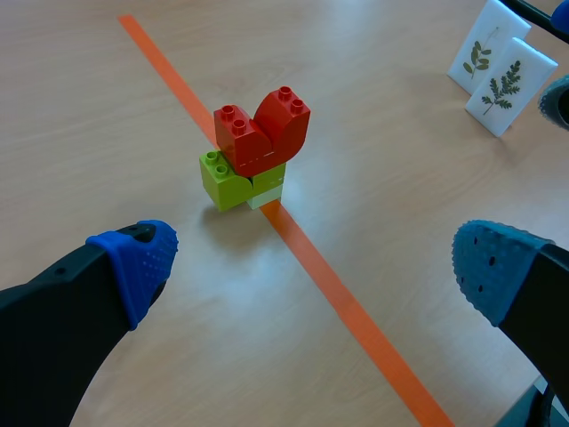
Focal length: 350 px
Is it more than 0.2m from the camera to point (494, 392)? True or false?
True
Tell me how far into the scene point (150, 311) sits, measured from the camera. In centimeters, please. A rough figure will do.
Approximately 25cm
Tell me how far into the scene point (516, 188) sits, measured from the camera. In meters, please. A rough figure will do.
Approximately 0.35m
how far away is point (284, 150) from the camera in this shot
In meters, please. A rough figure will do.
Approximately 0.25m
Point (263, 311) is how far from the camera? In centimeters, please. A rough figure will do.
Approximately 26cm
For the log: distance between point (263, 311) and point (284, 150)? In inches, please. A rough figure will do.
Approximately 5in
